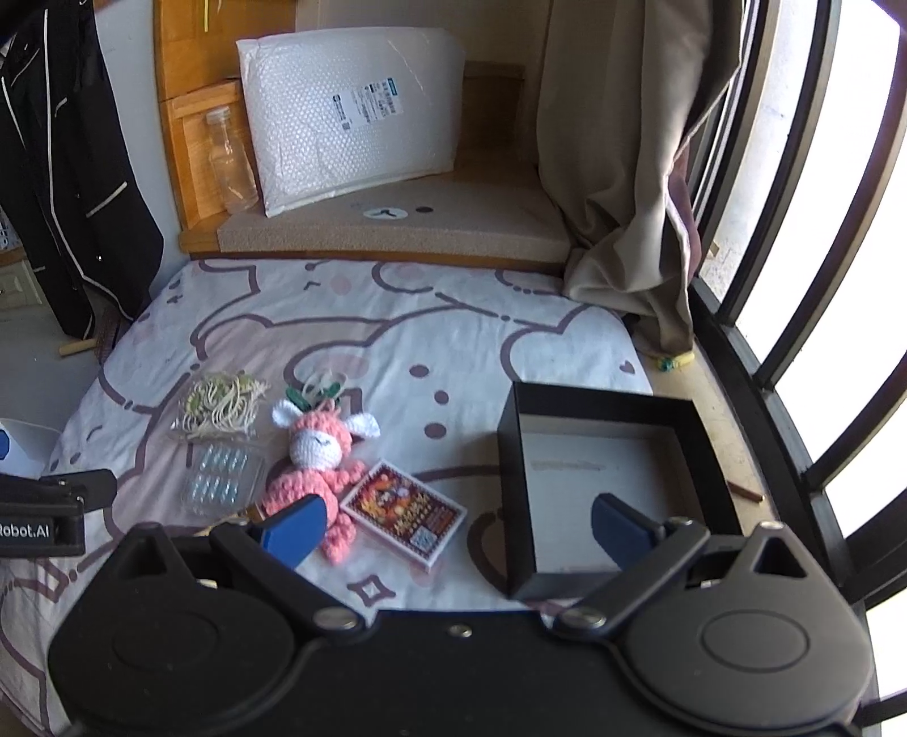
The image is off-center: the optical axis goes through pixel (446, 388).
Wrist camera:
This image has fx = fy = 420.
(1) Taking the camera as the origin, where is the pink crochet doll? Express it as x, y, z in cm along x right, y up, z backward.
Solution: (-11.6, -6.1, -33.1)
